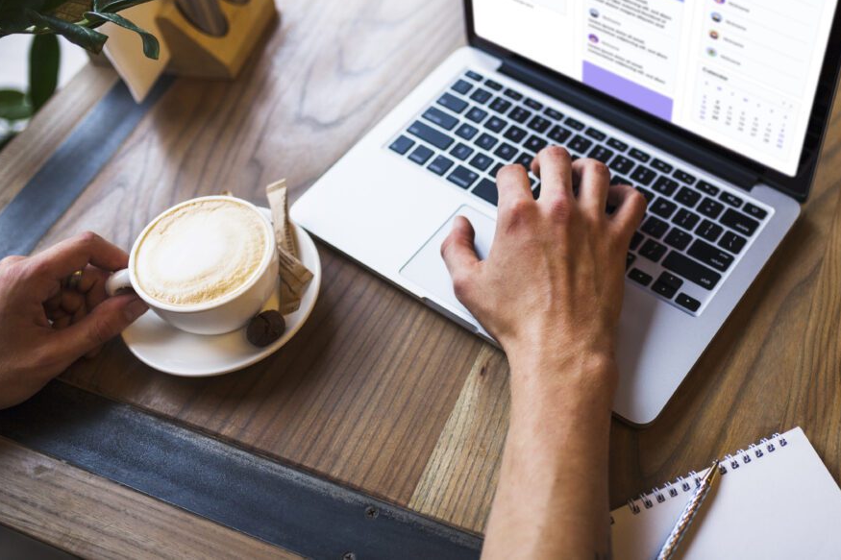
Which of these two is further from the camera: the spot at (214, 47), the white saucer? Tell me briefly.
My answer is the spot at (214, 47).
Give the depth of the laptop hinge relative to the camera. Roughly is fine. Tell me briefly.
97 cm.
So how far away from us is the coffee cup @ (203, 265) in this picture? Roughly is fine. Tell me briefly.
The coffee cup @ (203, 265) sits about 84 cm away.
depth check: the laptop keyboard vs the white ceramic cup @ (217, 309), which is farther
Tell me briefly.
It's the laptop keyboard.
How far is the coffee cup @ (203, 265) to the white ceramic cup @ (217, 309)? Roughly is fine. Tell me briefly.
Estimated: 4 cm.
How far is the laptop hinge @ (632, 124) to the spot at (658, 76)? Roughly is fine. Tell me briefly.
It comes to 6 cm.
